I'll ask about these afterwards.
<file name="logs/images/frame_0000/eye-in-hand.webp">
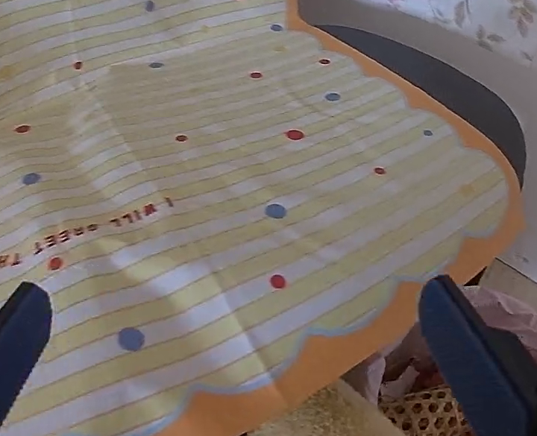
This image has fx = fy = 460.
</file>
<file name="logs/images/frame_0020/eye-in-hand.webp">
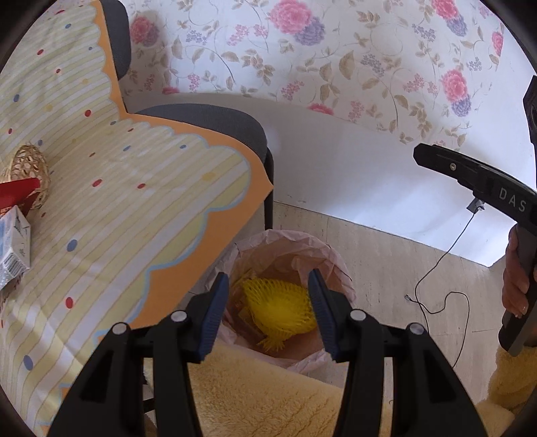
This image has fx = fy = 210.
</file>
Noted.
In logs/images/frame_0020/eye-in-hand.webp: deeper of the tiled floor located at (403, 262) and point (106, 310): tiled floor located at (403, 262)
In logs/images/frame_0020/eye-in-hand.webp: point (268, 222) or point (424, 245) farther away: point (424, 245)
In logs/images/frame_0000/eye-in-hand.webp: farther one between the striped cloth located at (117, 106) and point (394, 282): striped cloth located at (117, 106)
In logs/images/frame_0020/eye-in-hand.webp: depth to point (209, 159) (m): 0.224
